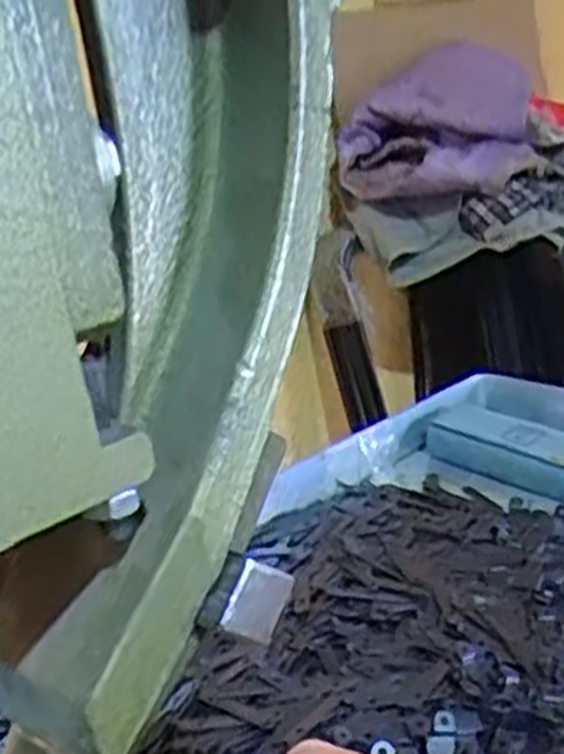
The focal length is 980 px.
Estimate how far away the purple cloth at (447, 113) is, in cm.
149.1
